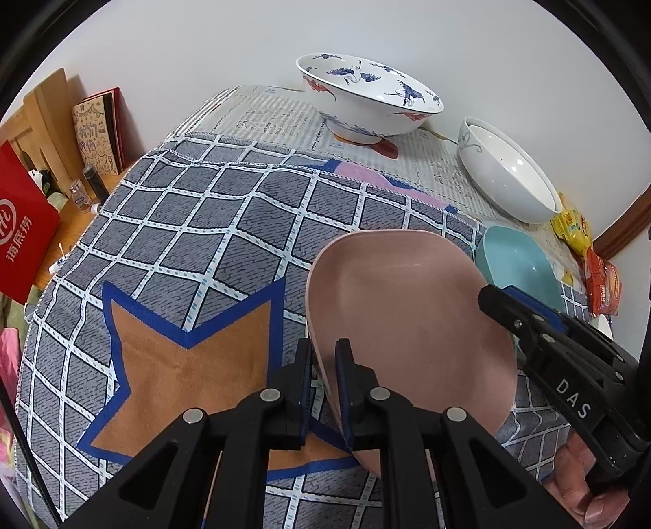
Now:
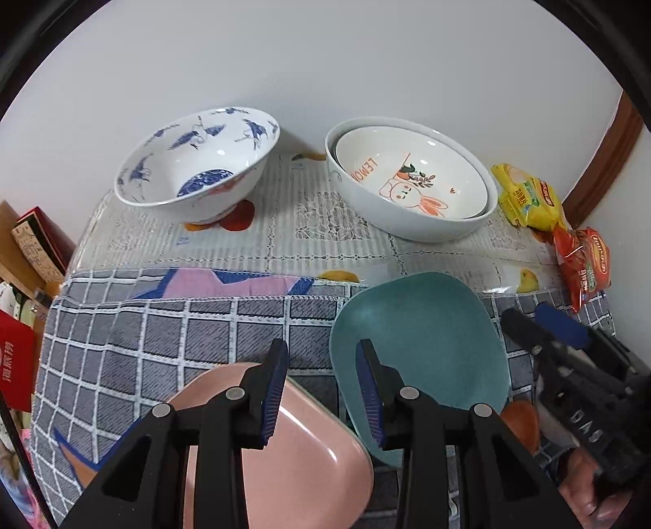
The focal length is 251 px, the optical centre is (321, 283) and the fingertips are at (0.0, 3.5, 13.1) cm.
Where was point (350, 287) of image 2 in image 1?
[479, 225]
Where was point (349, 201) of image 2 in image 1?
[477, 170]
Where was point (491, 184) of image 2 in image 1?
[558, 198]
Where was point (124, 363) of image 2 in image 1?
[276, 216]
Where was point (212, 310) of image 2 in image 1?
[390, 197]
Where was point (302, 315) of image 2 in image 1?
[453, 228]
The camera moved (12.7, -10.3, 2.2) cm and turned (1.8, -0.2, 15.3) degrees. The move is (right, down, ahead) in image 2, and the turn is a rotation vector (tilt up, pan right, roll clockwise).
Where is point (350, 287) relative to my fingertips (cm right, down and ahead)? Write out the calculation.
In image 1: (479, 225)
Lens distortion: too large to triangulate
Depth by eye ≈ 20.8 cm
Right of the camera = (x − centre x) × depth ÷ focal length = (350 − 321) × 20.8 ÷ 251 = 2.4 cm
Down from the camera = (y − centre y) × depth ÷ focal length = (287 − 283) × 20.8 ÷ 251 = 0.3 cm
From the fingertips = (right, down, depth) − fingertips = (2.4, 0.3, 20.8) − (0.0, 3.5, 13.1) = (2.4, -3.2, 7.7) cm
Would closing now pinch that exact spot? no
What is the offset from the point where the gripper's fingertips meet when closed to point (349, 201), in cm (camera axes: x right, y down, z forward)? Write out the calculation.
In image 1: (477, 170)
Lens distortion: too large to triangulate
Depth by eye ≈ 22.4 cm
Right of the camera ≈ 2.6 cm
Down from the camera ≈ -7.6 cm
From the fingertips = (right, down, depth) − fingertips = (2.6, -7.6, 22.4) − (0.0, 3.5, 13.1) = (2.6, -11.1, 9.3) cm
Would closing now pinch that exact spot? no
